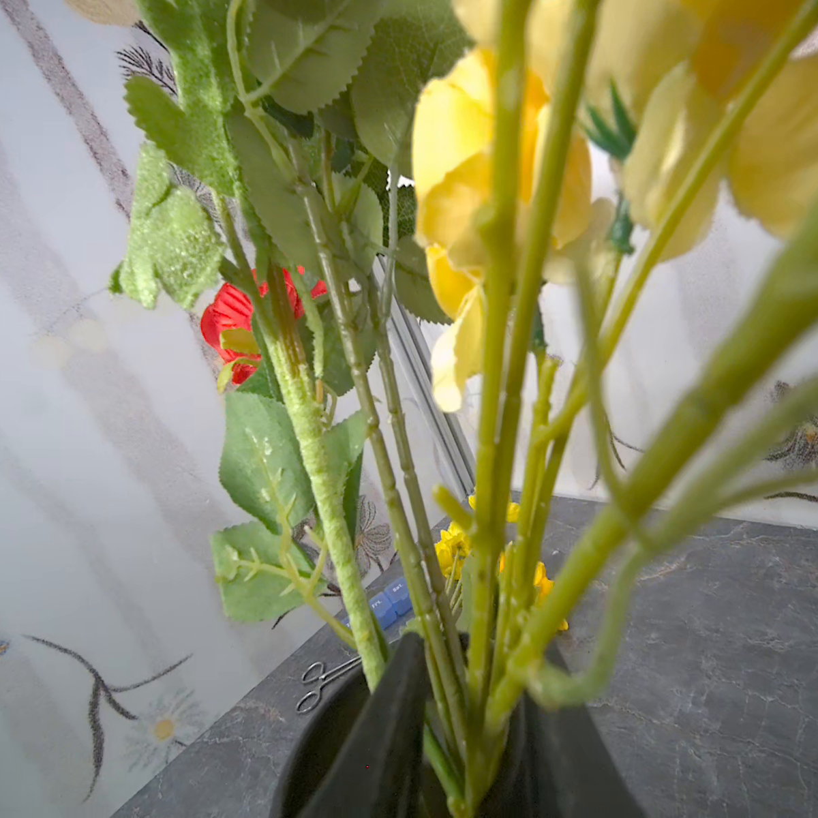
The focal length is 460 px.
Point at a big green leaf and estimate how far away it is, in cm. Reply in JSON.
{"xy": [309, 38], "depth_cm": 13.5}
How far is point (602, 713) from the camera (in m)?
0.345
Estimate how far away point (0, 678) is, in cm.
45.4
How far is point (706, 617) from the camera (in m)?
0.388
